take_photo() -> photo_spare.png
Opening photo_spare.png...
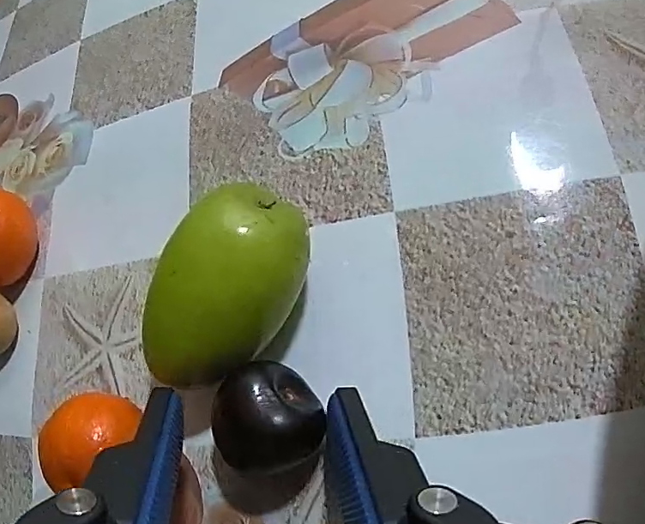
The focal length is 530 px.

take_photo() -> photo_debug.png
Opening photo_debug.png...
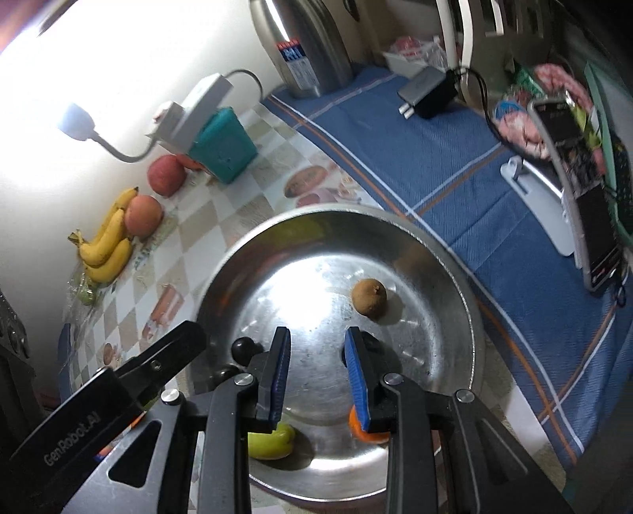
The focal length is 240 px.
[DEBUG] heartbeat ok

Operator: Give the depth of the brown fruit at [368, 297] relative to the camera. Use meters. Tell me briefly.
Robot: That's 0.164 m.
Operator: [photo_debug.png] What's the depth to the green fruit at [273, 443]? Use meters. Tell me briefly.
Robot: About 0.139 m from the camera.
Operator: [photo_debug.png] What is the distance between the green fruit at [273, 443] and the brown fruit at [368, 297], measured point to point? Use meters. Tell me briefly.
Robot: That's roughly 0.125 m.
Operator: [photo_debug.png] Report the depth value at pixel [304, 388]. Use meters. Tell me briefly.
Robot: It's roughly 0.178 m from the lens.
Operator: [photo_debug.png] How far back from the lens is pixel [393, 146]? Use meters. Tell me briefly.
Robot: Its depth is about 0.235 m.
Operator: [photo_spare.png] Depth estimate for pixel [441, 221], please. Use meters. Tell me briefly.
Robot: Maybe 0.141 m.
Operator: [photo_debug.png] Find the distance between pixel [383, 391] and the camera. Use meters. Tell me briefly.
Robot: Maybe 0.075 m.
